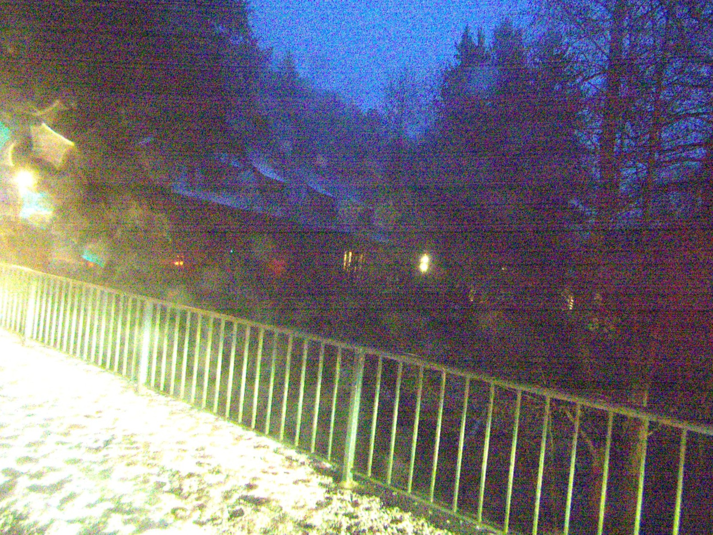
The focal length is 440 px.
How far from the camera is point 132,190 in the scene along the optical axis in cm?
964

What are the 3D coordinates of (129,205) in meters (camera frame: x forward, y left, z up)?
(9.23, 4.88, 1.28)

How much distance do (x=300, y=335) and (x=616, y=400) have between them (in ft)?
25.3

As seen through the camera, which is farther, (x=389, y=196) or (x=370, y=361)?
(x=389, y=196)

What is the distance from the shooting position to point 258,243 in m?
11.7

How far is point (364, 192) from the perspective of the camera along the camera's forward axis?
20698mm

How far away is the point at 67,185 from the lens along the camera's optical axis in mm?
12904

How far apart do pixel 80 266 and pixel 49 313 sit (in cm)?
661

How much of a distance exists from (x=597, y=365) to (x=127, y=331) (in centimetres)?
1157

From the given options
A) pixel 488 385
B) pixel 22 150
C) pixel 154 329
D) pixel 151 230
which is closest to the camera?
pixel 488 385

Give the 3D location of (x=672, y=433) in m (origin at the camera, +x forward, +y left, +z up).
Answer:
(17.53, -12.20, -6.18)

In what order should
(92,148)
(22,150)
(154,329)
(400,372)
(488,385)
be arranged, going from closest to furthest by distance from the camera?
(488,385)
(154,329)
(92,148)
(22,150)
(400,372)

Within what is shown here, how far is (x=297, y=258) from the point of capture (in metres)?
13.3

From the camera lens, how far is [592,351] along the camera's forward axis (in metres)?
10.3

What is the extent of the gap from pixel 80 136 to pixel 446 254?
16385 millimetres

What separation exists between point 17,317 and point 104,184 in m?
4.00

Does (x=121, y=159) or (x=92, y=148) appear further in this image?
(x=92, y=148)

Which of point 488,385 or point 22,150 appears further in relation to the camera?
point 22,150

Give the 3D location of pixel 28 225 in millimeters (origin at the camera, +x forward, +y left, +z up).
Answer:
(9641, 7454, 906)

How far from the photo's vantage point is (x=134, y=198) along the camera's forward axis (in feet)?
31.8

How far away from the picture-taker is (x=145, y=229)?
20.8 meters

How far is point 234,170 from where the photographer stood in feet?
73.7

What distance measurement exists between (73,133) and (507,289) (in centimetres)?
1317
